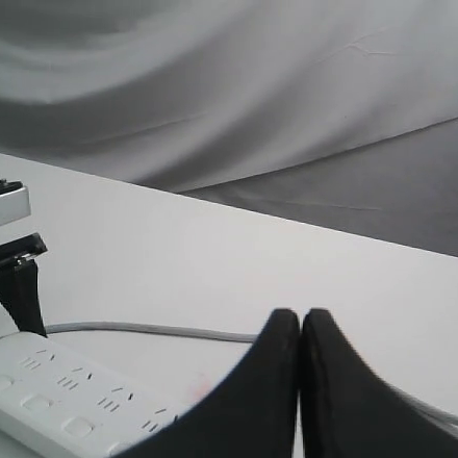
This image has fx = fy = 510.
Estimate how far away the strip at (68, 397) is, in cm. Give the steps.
Physical span: about 7.7 cm
Edge pixels: (41, 455), (87, 359)
Apparent span = sqrt((87 - 41)^2 + (455 - 359)^2) = 106 px
Distance = focal length * physical span / apparent span = 510 * 7.7 / 106 = 37.0 cm
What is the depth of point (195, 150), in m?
1.35
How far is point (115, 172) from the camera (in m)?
1.44
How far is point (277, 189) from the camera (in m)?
1.32
